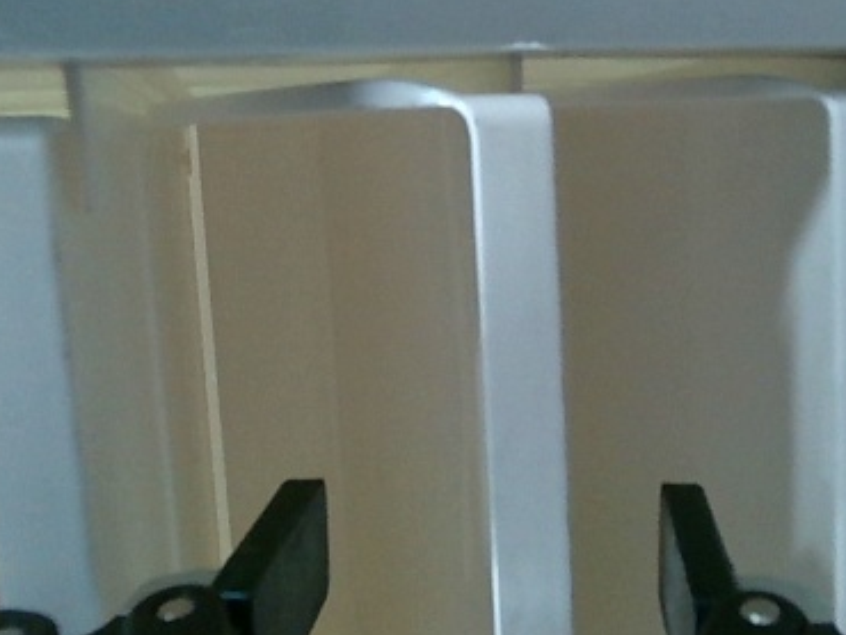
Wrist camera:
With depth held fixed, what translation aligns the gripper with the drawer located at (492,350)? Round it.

0 cm right; 5 cm up

